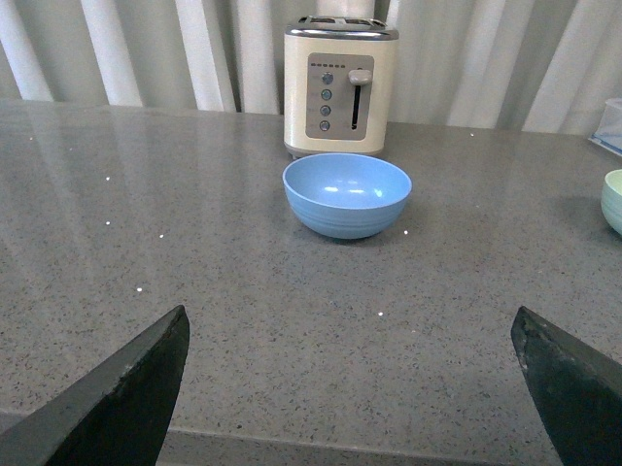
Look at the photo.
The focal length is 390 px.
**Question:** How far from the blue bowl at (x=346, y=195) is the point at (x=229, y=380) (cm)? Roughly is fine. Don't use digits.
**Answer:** Twenty-seven centimetres

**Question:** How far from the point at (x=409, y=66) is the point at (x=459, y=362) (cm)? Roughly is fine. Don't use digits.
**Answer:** Sixty-three centimetres

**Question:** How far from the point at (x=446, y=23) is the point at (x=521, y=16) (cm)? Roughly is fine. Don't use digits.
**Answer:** Twelve centimetres

